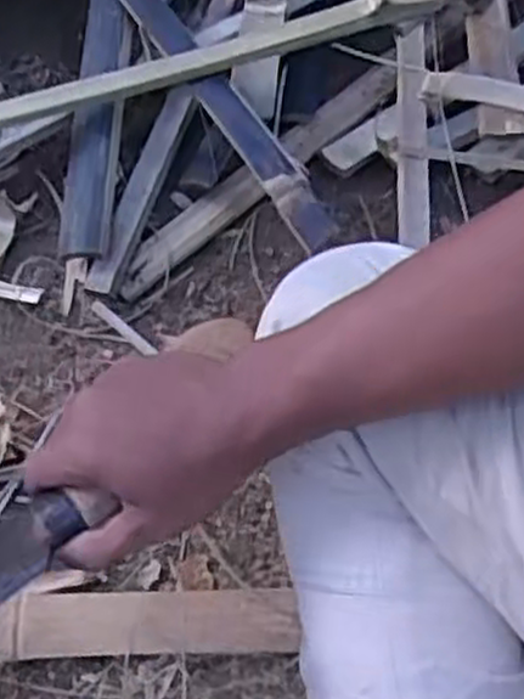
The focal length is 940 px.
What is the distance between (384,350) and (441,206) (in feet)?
1.269

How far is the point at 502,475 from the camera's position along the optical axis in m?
0.446

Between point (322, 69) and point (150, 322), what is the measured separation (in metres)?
0.265

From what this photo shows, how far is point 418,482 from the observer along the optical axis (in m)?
0.465

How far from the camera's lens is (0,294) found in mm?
738

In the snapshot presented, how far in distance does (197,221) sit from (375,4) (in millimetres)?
219

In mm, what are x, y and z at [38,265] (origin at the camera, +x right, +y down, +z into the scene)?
(-183, -68, 761)

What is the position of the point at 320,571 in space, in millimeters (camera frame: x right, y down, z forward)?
(30, 116, 491)

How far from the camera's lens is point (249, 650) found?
0.613 meters

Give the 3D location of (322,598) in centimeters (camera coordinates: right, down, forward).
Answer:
(3.2, 13.0, 49.2)

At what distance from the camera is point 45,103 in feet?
2.426

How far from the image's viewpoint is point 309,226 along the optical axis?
0.681 metres

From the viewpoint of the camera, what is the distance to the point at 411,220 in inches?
30.45

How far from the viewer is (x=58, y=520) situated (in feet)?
1.537

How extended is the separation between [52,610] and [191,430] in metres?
0.233

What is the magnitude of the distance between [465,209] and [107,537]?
1.536 ft

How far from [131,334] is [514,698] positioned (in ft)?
1.259

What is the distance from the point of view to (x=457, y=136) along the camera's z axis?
2.598ft
